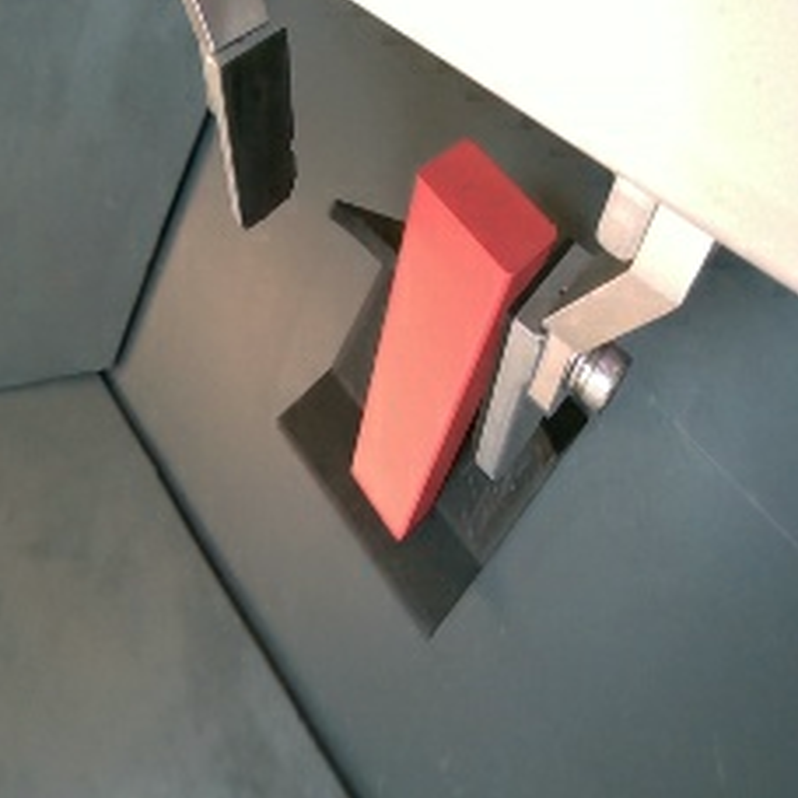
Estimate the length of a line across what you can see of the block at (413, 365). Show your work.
Real size ~ 14.7 cm
Opposite edges: (360, 482), (502, 173)
Size in the image = sqrt((502 - 360)**2 + (482 - 173)**2) = 340 px
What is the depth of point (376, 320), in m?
0.303
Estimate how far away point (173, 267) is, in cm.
39.4
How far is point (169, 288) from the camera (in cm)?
39.7
